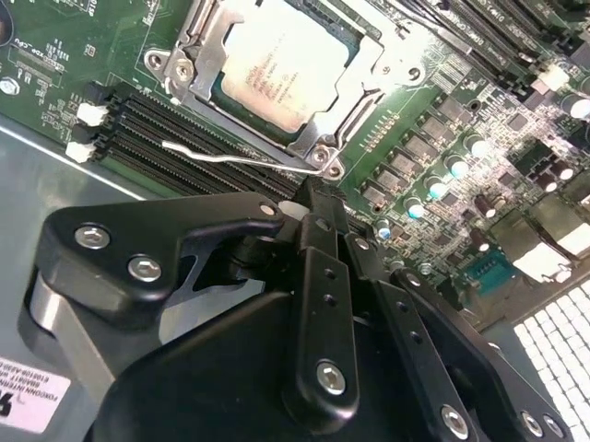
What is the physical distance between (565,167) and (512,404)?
0.425 ft

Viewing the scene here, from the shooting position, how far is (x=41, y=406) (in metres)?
0.105

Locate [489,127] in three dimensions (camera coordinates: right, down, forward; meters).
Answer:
(0.089, -0.042, 0.165)

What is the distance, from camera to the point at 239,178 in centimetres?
18.3

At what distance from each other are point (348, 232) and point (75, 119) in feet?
0.456

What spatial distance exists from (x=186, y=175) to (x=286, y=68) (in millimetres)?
73

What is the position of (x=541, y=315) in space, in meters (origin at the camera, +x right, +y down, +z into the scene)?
(0.121, 0.047, 0.177)

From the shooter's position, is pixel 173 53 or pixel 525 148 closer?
pixel 173 53

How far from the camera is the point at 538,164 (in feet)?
0.536

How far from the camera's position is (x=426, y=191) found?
18.5cm

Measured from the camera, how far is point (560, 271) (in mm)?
174

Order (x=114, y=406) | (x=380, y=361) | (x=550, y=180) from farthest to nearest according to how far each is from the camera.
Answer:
(x=550, y=180) > (x=380, y=361) > (x=114, y=406)

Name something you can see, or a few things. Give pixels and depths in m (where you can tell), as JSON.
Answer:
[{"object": "thin wire locking lever", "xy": [231, 158]}, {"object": "cpu cover", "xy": [198, 47], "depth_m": 0.145}]

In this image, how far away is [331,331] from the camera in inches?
2.88

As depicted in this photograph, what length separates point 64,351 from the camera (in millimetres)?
70

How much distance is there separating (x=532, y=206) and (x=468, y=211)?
32 millimetres

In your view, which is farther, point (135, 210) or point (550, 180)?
point (550, 180)

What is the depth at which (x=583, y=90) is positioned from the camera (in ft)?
0.498
